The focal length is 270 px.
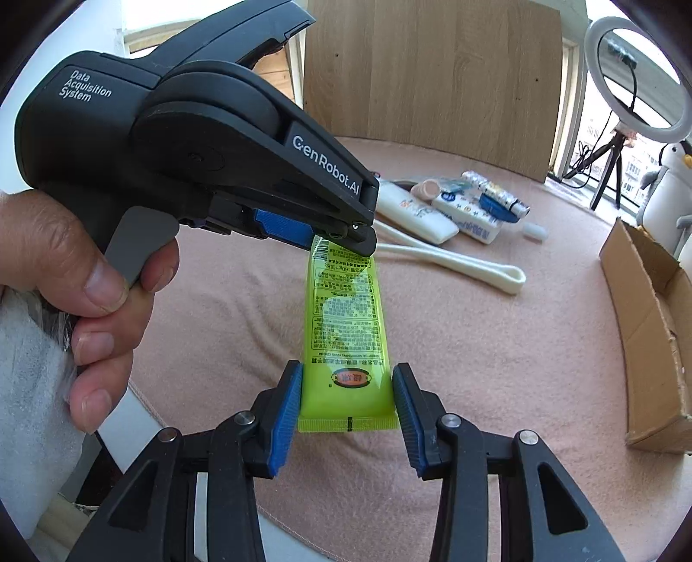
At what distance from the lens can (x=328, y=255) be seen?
149 millimetres

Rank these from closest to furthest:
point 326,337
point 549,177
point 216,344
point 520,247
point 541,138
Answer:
1. point 326,337
2. point 216,344
3. point 520,247
4. point 541,138
5. point 549,177

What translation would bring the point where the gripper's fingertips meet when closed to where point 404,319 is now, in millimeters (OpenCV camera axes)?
(40, -22, 61)

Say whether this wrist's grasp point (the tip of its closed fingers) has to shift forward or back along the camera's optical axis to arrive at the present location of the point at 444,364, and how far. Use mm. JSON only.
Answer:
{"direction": "forward", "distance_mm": 35}

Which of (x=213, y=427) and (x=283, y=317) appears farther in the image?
(x=283, y=317)

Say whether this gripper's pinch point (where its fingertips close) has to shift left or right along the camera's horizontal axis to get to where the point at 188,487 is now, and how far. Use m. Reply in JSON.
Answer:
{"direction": "left", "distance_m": 0.048}

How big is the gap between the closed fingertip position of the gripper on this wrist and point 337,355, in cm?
1.6

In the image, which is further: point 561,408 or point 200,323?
point 200,323

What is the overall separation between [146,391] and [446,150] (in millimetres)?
582

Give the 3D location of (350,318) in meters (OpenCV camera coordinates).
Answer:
(0.001, 0.009, 0.131)

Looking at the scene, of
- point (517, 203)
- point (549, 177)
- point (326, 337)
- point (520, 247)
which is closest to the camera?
point (326, 337)

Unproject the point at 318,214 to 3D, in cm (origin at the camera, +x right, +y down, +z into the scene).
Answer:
(-1.2, -3.5, 10.5)

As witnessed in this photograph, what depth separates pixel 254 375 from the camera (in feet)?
0.543

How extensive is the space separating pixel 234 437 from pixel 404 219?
23.2 centimetres

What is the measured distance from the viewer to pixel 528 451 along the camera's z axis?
55 mm

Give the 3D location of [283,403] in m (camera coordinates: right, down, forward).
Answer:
(-0.022, 0.036, 0.086)

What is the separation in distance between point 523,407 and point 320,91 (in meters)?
0.667

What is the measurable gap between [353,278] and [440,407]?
0.273ft

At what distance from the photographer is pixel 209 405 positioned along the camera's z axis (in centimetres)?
15.1

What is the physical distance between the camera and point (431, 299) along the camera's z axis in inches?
7.93

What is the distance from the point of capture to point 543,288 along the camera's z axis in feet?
0.663

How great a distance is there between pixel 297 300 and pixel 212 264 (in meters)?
0.110

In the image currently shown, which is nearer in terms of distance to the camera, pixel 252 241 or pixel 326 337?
pixel 326 337

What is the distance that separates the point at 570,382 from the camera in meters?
0.141

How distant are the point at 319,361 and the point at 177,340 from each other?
0.145 meters

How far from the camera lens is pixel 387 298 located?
205mm

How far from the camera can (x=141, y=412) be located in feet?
0.470
